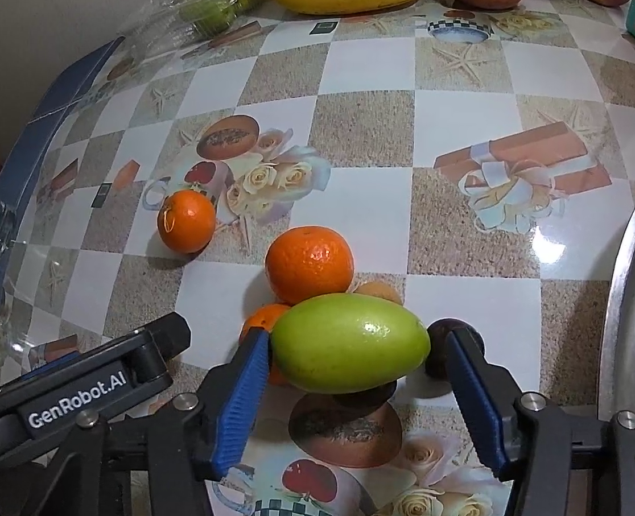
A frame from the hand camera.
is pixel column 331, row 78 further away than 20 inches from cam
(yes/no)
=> No.
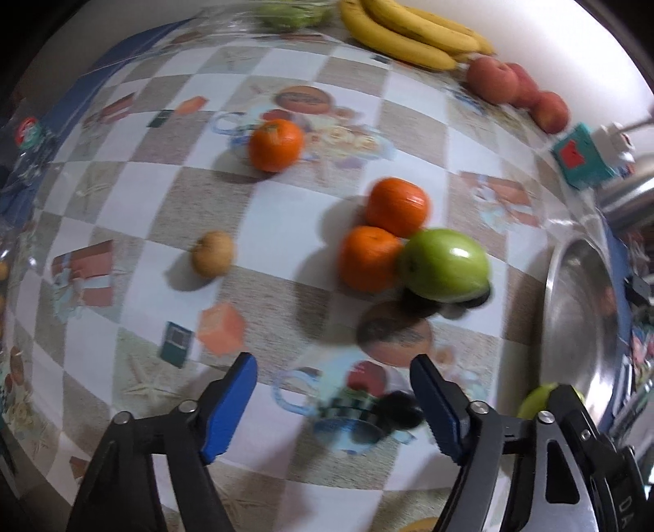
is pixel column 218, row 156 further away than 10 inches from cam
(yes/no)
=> No.
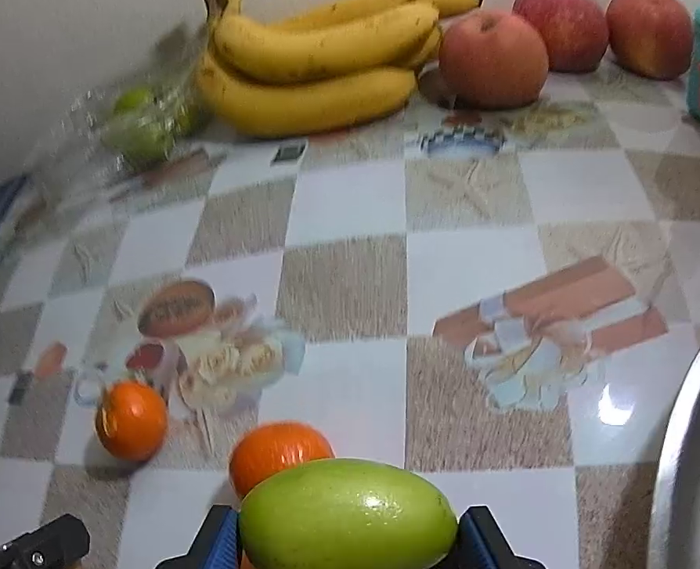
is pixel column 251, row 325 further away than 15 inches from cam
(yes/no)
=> No.
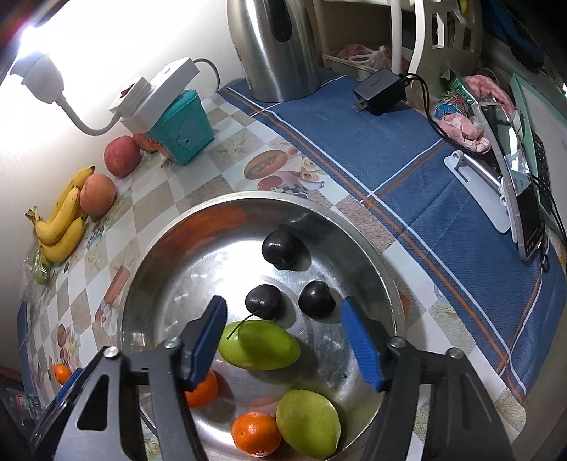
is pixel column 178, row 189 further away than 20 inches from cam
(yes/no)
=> No.
